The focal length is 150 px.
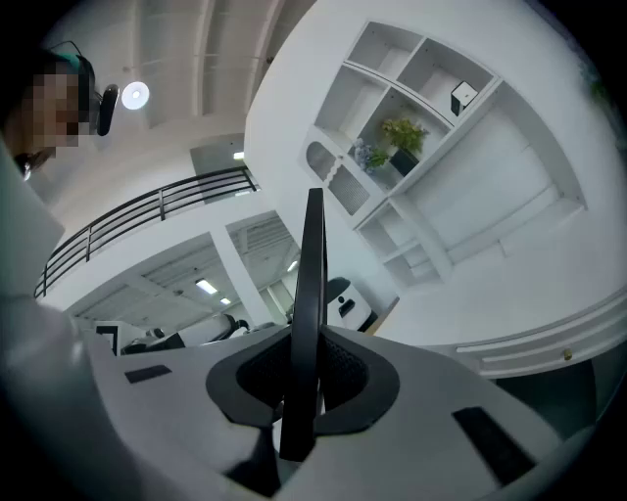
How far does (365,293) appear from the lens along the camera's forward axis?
138.5 centimetres

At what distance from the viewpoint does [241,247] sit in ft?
9.180

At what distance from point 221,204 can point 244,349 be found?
7.732 ft

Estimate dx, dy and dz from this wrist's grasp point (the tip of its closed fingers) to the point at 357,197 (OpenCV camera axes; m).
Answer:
(0.253, -0.348, 0.665)

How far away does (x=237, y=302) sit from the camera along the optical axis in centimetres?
546.5

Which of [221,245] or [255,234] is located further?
[255,234]

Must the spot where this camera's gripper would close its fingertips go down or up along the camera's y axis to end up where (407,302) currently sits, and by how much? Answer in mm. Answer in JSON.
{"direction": "down", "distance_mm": 233}

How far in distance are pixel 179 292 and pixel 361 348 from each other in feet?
13.439

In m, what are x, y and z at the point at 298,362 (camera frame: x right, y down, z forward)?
(-0.009, 0.070, 0.080)

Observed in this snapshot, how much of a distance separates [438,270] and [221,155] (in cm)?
550.1

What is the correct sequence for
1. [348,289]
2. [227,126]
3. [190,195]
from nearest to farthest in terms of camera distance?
[348,289]
[190,195]
[227,126]

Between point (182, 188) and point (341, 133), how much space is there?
9.376 ft

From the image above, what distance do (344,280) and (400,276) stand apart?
471 mm

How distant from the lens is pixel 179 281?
2.464m

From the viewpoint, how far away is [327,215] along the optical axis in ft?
4.606

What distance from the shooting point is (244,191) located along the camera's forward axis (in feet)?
7.984

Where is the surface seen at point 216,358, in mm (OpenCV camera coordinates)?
(-47, 53, 55)

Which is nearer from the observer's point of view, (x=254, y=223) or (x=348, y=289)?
(x=348, y=289)

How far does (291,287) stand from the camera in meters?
7.034

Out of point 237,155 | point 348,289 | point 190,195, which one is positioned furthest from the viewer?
point 237,155

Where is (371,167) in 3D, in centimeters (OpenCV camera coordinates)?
(29.2, -40.9, 64.5)

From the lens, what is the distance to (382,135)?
628 millimetres

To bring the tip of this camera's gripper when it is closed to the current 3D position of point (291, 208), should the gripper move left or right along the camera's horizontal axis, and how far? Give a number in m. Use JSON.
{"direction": "left", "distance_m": 0.266}

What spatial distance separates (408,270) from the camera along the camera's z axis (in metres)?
0.894

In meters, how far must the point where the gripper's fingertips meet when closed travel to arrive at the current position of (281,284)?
7.555

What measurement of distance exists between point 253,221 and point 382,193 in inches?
76.48
